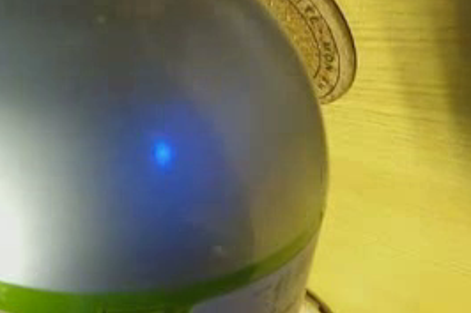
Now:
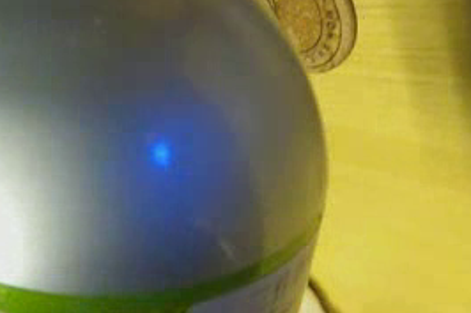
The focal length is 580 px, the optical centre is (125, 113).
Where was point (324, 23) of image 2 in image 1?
[323, 55]
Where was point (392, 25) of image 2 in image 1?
[391, 59]
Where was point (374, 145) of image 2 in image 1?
[377, 178]
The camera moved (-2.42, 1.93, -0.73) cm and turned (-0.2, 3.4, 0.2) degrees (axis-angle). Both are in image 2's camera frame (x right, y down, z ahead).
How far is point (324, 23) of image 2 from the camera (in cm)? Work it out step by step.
Same point in image 1: (323, 55)
Lens distortion: too large to triangulate
Depth by eye ≈ 30.1 cm
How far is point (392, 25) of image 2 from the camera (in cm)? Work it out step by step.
Same point in image 1: (391, 59)
Lens distortion: too large to triangulate
Depth by eye ≈ 26.6 cm
